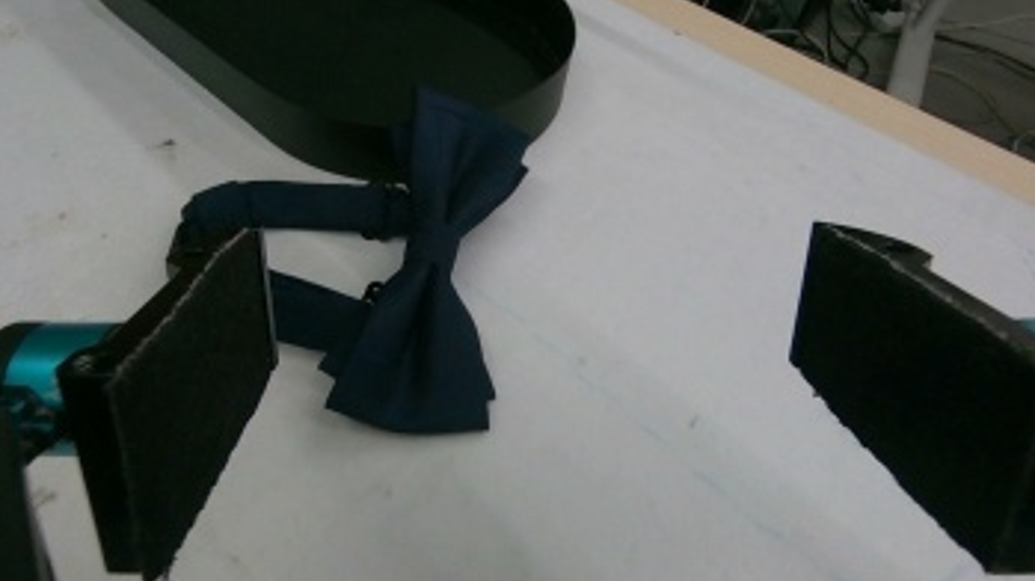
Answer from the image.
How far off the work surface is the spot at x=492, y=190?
2.3 cm
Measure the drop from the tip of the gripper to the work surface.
9.4 cm
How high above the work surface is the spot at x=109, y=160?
0.0 cm
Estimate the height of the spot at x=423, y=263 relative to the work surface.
2.2 cm
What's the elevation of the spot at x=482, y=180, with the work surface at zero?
2.6 cm
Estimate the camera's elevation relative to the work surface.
18.2 cm
